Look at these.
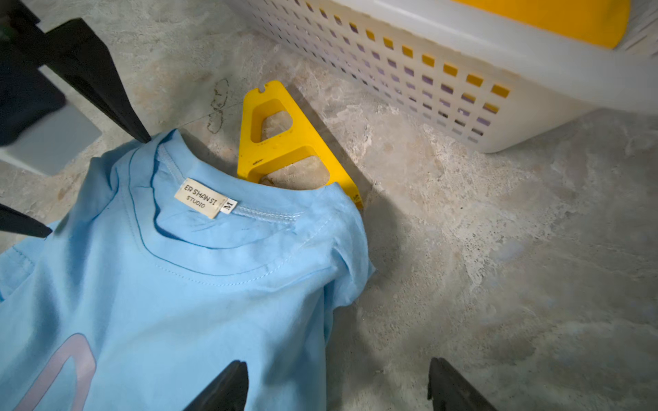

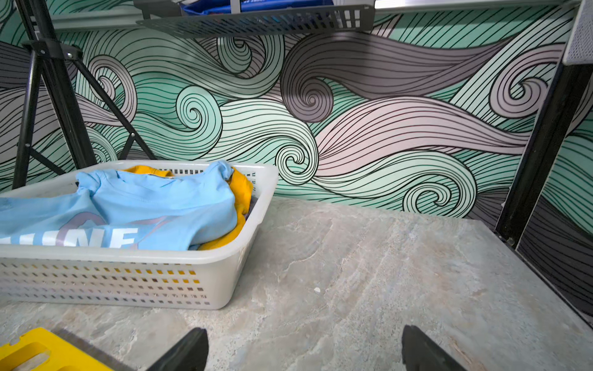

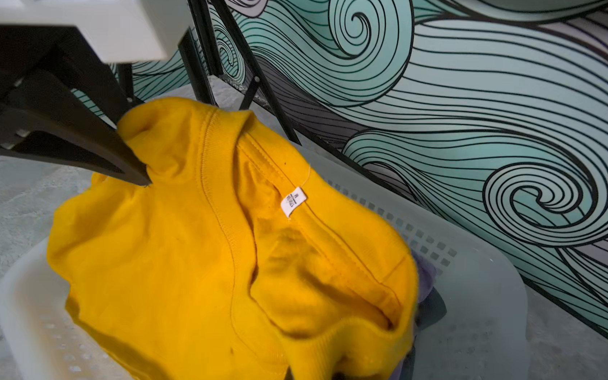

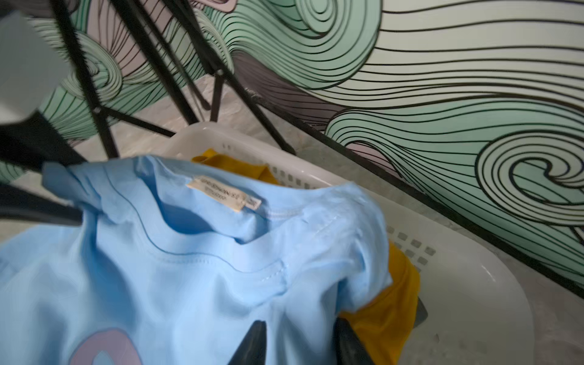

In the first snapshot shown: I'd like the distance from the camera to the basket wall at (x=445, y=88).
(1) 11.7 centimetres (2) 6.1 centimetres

1

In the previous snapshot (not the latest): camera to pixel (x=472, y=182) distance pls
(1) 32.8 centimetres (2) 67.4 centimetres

1

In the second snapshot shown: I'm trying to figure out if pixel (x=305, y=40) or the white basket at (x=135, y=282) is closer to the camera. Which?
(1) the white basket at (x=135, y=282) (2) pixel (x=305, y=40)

1

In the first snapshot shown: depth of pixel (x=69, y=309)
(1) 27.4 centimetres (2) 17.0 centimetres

2

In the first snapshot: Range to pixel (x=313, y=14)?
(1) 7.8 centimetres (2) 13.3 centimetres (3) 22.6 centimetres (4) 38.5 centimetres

2

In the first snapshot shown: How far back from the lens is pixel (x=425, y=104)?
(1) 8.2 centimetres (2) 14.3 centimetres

2

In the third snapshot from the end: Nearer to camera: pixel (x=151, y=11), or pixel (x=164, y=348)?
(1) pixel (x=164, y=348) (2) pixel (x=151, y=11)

1

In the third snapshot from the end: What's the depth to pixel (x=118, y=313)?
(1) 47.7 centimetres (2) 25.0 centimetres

2

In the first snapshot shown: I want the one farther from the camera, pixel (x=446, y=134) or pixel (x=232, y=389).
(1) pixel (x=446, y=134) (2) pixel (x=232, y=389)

1

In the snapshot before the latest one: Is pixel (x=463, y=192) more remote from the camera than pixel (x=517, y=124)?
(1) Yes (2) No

1

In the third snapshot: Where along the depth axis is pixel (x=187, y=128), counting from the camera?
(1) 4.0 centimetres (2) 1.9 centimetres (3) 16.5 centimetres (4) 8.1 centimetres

3

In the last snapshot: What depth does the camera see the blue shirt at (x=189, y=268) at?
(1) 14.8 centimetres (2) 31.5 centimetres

1

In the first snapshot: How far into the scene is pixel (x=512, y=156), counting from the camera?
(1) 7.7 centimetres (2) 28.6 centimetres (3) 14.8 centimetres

3

